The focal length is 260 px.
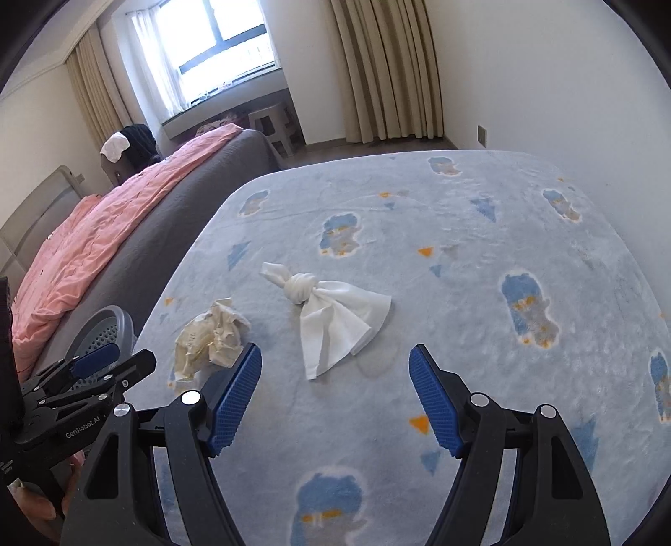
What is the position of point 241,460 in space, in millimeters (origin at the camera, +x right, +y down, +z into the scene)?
(-75, 141, 157)

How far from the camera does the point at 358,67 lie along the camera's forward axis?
1242 mm

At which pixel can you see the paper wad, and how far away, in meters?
[212,338], 0.211 meters

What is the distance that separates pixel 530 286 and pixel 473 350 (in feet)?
0.316

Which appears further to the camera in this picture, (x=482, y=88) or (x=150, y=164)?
(x=150, y=164)

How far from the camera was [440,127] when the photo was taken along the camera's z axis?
146.1cm

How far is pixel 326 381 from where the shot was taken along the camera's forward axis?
0.634ft

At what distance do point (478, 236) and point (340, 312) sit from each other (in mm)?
181

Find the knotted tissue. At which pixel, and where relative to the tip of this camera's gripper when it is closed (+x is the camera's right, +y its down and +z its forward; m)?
(336, 315), offset (-0.001, -0.007, 0.087)

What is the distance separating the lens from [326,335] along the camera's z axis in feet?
0.692

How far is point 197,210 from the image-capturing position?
25.92 inches

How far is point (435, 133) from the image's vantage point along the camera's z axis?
1.512 meters

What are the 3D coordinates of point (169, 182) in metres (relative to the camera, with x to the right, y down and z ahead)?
(-0.509, -0.301, 0.623)

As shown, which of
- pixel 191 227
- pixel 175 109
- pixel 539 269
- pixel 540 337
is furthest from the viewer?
pixel 175 109

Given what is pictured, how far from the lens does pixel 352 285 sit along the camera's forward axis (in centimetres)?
25.5

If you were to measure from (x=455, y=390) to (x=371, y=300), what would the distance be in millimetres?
140

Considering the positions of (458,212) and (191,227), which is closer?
(458,212)

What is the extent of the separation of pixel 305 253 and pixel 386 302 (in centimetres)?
12.8

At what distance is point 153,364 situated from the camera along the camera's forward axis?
150 mm
